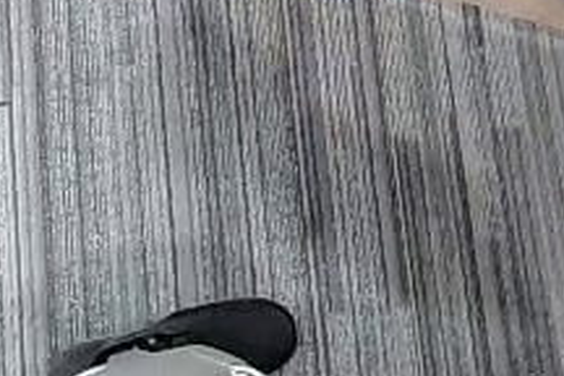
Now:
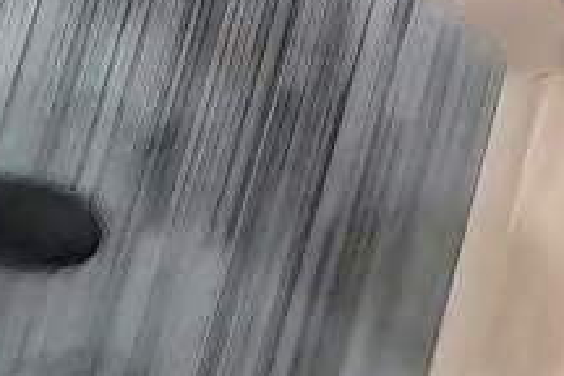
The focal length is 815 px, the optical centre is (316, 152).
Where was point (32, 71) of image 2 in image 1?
[182, 211]
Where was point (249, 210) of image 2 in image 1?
[412, 260]
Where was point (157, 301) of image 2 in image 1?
[366, 374]
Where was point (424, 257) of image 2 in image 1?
out of view
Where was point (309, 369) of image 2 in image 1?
out of view
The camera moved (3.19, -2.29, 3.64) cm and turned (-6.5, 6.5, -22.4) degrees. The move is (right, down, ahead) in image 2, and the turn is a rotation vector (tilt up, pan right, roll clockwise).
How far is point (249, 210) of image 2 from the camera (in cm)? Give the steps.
Match in image 1: (412, 260)
Lens distortion: small
With the camera's turn undone = (412, 260) rotated by (6.5, -6.5, 22.4) degrees = (291, 179)
Shift in x = 291 - 249 = 42 px
Pixels from centre = 291 - 316 = -25 px
Depth = (focal length * move right - pixels from centre * move ahead) / shift = (815 * 3.19 - (-25) * 3.64) / 42 = (2599.85 - (-91)) / 42 = 2690.85 / 42 = 64.1 cm
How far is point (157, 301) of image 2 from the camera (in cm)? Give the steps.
Match in image 1: (366, 374)
Lens distortion: small
With the camera's turn undone = (366, 374) rotated by (6.5, -6.5, 22.4) degrees = (206, 265)
Shift in x = 206 - 157 = 49 px
Pixels from centre = 206 - 316 = -110 px
Depth = (focal length * move right - pixels from centre * move ahead) / shift = (815 * 3.19 - (-110) * 3.64) / 49 = (2599.85 - (-400.4)) / 49 = 3000.25 / 49 = 61.2 cm
